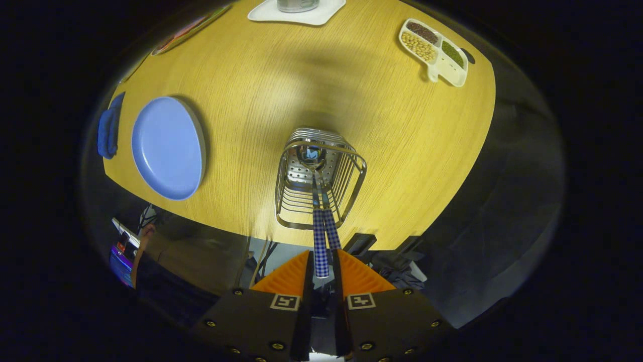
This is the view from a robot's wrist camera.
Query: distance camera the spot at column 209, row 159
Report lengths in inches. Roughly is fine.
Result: 8 in.
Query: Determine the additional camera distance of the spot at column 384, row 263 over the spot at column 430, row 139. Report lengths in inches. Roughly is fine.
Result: 23 in.
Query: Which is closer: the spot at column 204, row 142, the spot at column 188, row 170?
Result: The spot at column 204, row 142.
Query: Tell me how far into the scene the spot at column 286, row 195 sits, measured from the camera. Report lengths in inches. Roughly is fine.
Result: 11 in.
